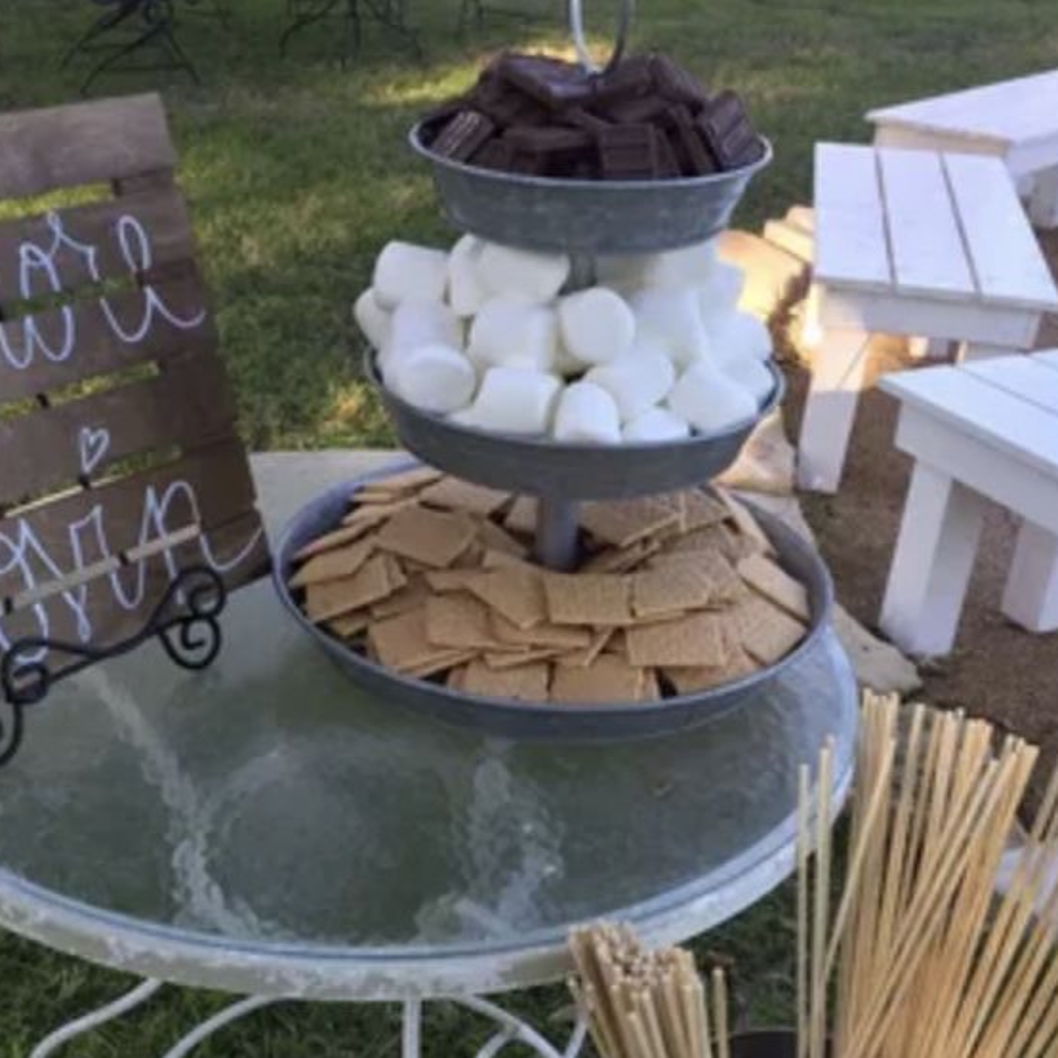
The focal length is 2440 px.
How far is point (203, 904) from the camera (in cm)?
149.0
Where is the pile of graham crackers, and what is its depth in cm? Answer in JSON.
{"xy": [544, 622], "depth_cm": 161.7}
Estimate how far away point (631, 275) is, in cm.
156.4
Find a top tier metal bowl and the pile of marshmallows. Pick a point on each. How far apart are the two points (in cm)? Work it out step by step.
Top tier metal bowl: pixel (586, 206), depth ~ 148.3 cm
Pile of marshmallows: pixel (567, 340), depth ~ 153.7 cm
Difference in the image plane ~ 7.4 cm
Depth difference = 153.7 - 148.3 = 5.4 cm
Straight-line distance = sqrt(difference in the image plane**2 + depth difference**2) = sqrt(7.4**2 + 5.4**2) = 9.2 cm
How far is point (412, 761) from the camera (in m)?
1.625
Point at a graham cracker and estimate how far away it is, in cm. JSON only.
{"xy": [679, 643], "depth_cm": 160.9}
